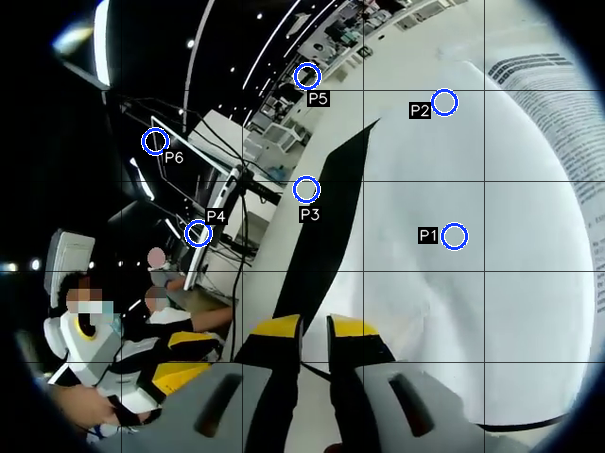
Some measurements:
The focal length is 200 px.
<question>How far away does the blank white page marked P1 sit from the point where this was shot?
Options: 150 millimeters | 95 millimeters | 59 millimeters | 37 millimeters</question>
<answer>95 millimeters</answer>
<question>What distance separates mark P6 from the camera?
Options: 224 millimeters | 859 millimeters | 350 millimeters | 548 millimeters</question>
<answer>350 millimeters</answer>
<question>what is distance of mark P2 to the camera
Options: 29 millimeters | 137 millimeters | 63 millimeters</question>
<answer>137 millimeters</answer>
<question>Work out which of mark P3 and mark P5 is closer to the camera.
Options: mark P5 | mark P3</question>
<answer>mark P3</answer>
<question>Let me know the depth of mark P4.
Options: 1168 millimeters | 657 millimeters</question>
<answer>1168 millimeters</answer>
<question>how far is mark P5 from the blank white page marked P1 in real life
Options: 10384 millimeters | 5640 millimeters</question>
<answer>5640 millimeters</answer>
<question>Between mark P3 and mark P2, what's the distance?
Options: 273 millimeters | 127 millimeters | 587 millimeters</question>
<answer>273 millimeters</answer>
